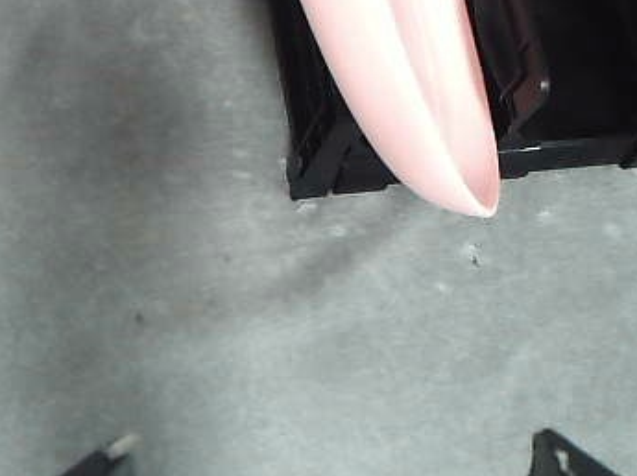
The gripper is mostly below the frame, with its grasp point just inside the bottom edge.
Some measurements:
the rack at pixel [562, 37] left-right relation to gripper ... right
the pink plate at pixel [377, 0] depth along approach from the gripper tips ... 11.8 centimetres
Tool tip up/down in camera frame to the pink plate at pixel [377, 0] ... up
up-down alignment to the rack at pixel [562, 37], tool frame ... up 3.0 centimetres
